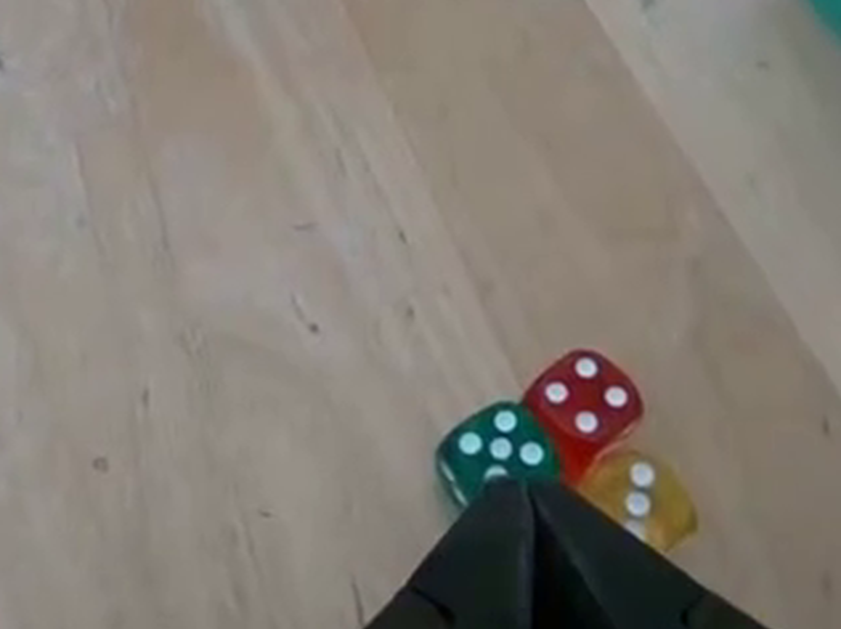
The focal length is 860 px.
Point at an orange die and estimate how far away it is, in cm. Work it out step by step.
Position in the image: (630, 484)
Edges: (597, 460), (694, 533)
Apparent span = sqrt((694 - 597)^2 + (533 - 460)^2) = 121 px
Real span: about 1.6 cm
Depth = focal length * real span / apparent span = 860 * 1.6 / 121 = 11.4 cm
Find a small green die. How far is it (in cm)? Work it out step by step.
Position in the image: (494, 447)
Edges: (438, 467), (544, 435)
Apparent span = sqrt((544 - 438)^2 + (467 - 435)^2) = 111 px
Real span: about 1.5 cm
Depth = focal length * real span / apparent span = 860 * 1.5 / 111 = 11.6 cm
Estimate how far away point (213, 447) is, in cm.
12.2
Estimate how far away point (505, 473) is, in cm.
11.2
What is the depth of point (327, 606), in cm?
11.1
